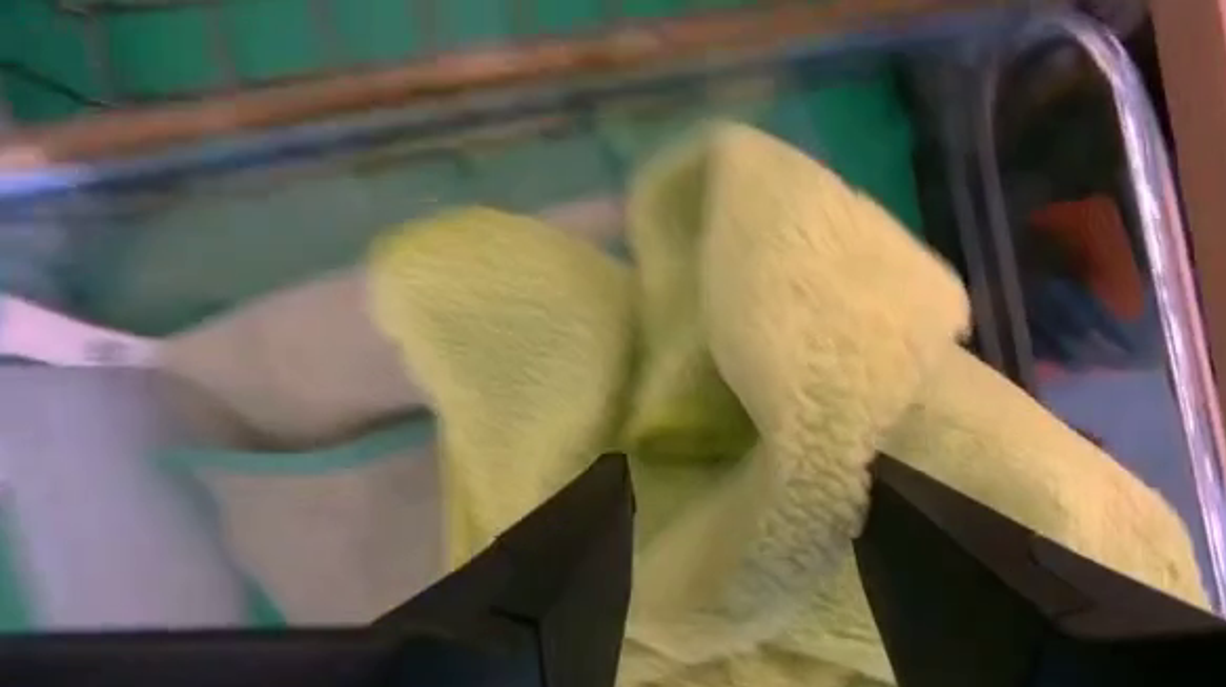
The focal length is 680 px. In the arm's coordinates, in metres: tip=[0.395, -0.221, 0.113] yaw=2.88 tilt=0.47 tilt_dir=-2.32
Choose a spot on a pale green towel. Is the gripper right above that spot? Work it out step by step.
Pale green towel: at (779, 421)
Spot straight below the gripper: (739, 494)
Error right in the image ≈ 0.001 m
Error up in the image ≈ 0.012 m
Image right, in the arm's axes = (cos(yaw), sin(yaw)) = (cos(2.88), sin(2.88)) = (-0.966, 0.259)
Image up, in the arm's axes = (-sin(yaw), cos(yaw)) = (-0.259, -0.966)
Move = error right × image right + error up × image up = 0.001 × (-0.966, 0.259) + 0.012 × (-0.259, -0.966) = (-0.004, -0.011) m
New position = tip + move = (0.395, -0.221) + (-0.004, -0.011) = (0.391, -0.232) m
Length of the move = √((-0.004)² + (-0.011)²) = 0.012 m
Lined up (within 0.02 m)? 0.012 < 0.02, so yes
